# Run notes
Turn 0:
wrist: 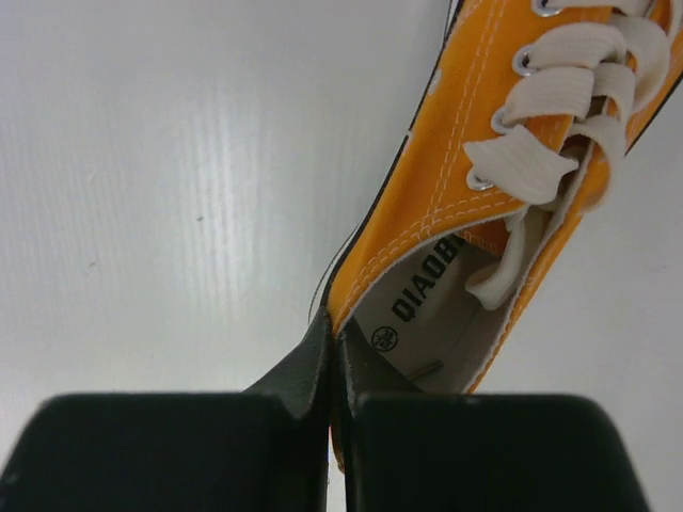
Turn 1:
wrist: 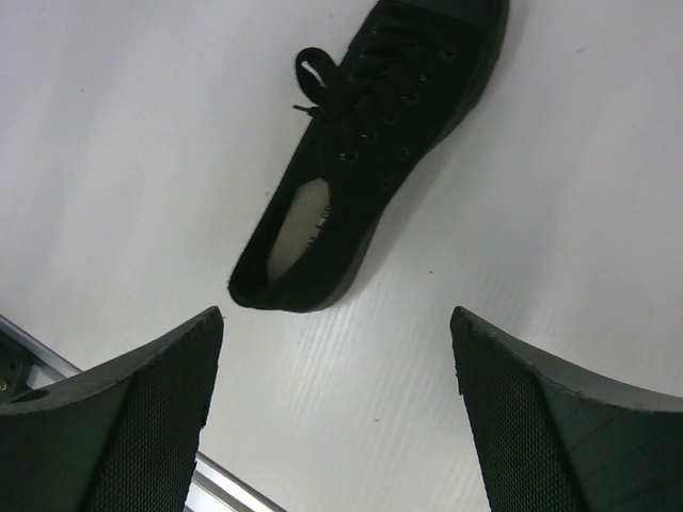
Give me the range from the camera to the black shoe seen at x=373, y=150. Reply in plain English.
From the viewpoint of this photo, the black shoe seen at x=373, y=150 is 23.3 cm away.

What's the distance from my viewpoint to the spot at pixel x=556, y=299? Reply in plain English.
The spot at pixel x=556, y=299 is at a depth of 24.3 cm.

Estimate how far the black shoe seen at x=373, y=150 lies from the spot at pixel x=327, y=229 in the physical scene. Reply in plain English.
The distance of the spot at pixel x=327, y=229 from the black shoe seen at x=373, y=150 is about 5.1 cm.

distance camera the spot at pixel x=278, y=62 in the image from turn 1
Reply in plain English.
The depth of the spot at pixel x=278, y=62 in the image from turn 1 is 31.3 cm.

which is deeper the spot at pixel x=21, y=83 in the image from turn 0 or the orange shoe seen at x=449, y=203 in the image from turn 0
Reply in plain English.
Between the orange shoe seen at x=449, y=203 in the image from turn 0 and the spot at pixel x=21, y=83 in the image from turn 0, the one that lies farther from the camera is the spot at pixel x=21, y=83 in the image from turn 0.

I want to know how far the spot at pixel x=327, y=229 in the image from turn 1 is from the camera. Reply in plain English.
The spot at pixel x=327, y=229 in the image from turn 1 is at a depth of 24.0 cm.

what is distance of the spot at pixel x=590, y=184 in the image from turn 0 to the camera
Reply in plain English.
The spot at pixel x=590, y=184 in the image from turn 0 is at a depth of 11.5 cm.

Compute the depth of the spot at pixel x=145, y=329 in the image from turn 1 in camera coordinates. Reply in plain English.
In camera coordinates, the spot at pixel x=145, y=329 in the image from turn 1 has a depth of 34.4 cm.

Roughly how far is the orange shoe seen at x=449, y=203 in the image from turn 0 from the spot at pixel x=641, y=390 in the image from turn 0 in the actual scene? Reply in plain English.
The orange shoe seen at x=449, y=203 in the image from turn 0 and the spot at pixel x=641, y=390 in the image from turn 0 are 18.7 cm apart.

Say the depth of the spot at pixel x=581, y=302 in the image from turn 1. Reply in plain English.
The distance between the lens and the spot at pixel x=581, y=302 in the image from turn 1 is 23.9 cm.

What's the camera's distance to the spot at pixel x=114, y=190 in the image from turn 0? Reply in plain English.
The spot at pixel x=114, y=190 in the image from turn 0 lies at roughly 20.5 cm from the camera.

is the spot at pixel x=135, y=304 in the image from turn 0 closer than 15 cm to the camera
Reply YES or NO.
NO

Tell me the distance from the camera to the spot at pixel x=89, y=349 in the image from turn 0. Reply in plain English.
The z-distance from the camera to the spot at pixel x=89, y=349 in the image from turn 0 is 23.7 cm.

